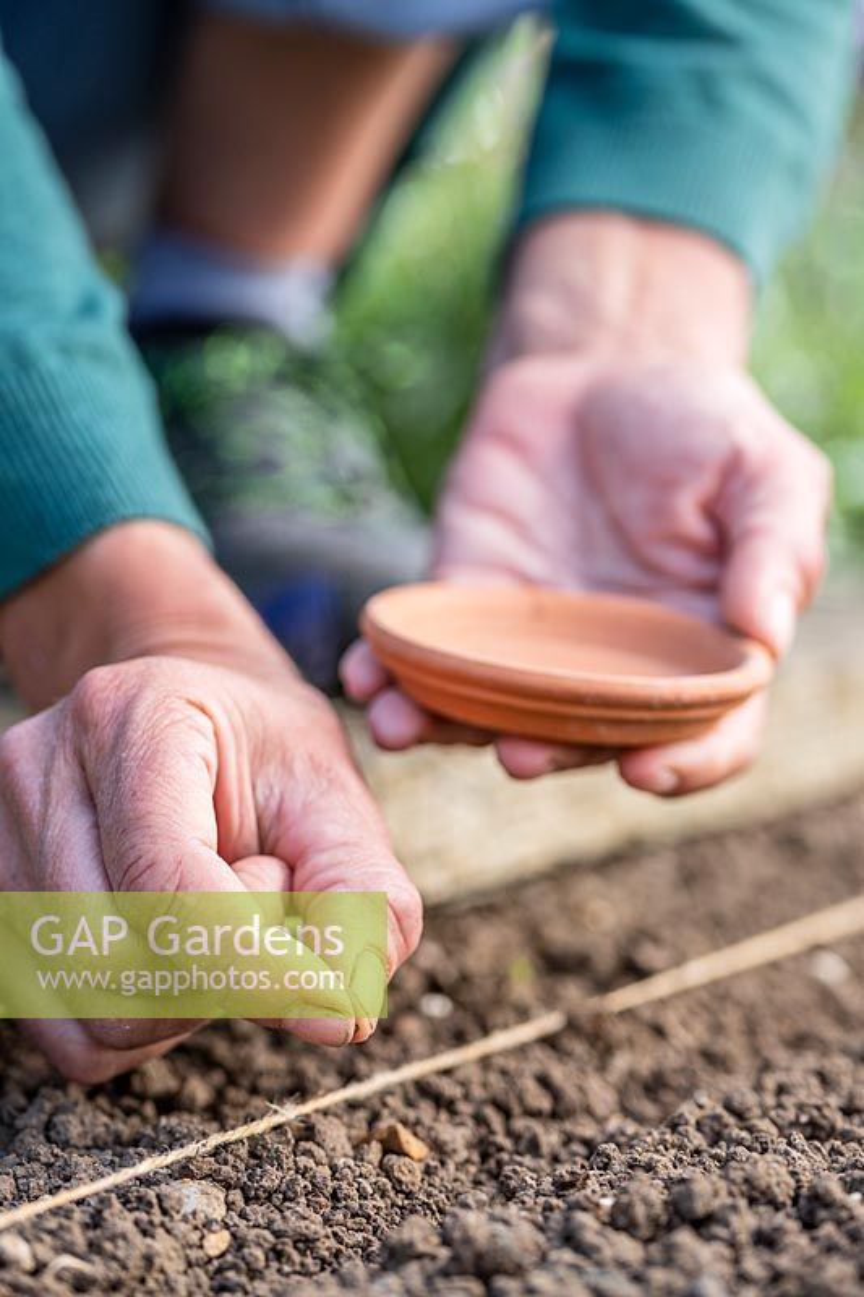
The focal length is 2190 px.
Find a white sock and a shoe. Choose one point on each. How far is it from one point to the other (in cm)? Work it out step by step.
White sock: at (227, 289), depth ≈ 93.3 cm
Shoe: at (286, 482), depth ≈ 82.9 cm
Offset across the image ≈ 9.6 cm
Depth offset = 93.3 − 82.9 = 10.4 cm
Distance = √(offset across the image² + depth offset²) = √(9.6² + 10.4²) = 14.2 cm
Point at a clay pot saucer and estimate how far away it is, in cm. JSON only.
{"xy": [563, 663], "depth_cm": 65.2}
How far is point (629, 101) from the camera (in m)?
0.764
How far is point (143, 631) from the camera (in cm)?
60.8
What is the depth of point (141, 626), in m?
0.609
